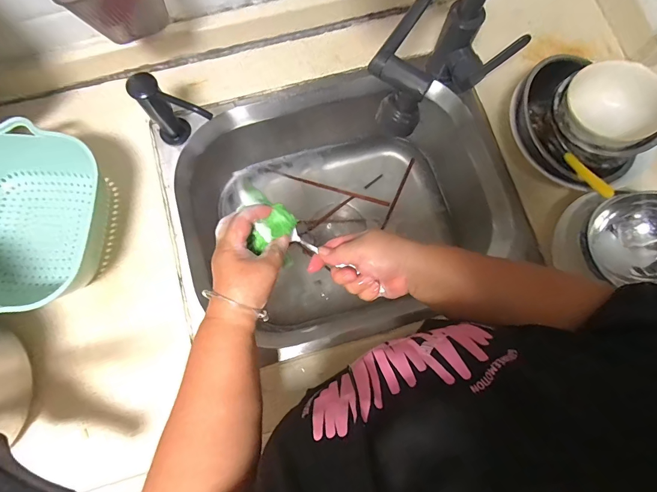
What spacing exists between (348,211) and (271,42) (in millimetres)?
323

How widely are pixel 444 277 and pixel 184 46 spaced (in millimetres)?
513

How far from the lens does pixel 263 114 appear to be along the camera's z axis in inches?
22.10

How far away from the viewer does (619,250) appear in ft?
1.529

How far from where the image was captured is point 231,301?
1.112 feet

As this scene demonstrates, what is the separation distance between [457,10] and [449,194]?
290 mm

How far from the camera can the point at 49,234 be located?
49.5cm

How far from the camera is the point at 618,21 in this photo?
59.1 centimetres

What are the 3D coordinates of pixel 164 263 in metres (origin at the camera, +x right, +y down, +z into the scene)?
(-0.230, 0.025, 0.492)

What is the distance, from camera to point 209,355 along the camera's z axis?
1.075ft

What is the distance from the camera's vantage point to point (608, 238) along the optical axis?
46.6 centimetres

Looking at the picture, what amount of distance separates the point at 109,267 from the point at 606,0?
2.980 feet

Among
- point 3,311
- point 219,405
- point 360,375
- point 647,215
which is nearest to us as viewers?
point 360,375

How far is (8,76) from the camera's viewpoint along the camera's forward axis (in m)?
0.524

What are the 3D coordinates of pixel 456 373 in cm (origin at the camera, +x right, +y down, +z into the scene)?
(9.0, 8.9, 24.5)

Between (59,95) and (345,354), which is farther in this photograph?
(59,95)

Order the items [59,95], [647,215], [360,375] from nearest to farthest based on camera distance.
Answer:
[360,375] < [647,215] < [59,95]

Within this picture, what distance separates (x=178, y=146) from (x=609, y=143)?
59.6 cm

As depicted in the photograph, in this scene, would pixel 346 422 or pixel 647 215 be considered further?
pixel 647 215

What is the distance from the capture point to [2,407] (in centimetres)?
39.1

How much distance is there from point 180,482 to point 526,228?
513mm

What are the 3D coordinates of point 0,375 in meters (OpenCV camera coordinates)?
(-0.370, 0.147, 0.395)
